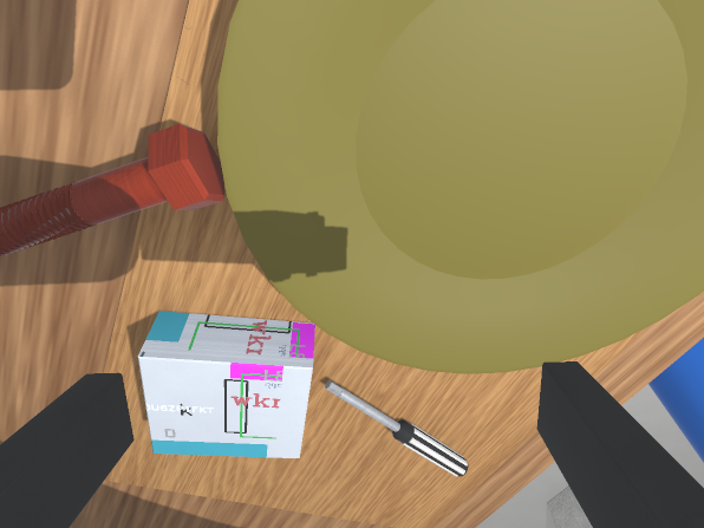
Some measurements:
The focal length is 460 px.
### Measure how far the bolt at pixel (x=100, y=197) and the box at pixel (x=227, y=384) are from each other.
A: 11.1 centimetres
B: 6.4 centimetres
A

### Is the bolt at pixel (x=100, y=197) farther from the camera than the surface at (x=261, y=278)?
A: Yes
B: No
B

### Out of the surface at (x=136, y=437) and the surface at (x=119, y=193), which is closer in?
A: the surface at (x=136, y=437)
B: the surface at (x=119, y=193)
B

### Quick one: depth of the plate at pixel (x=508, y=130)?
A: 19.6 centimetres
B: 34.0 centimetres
A

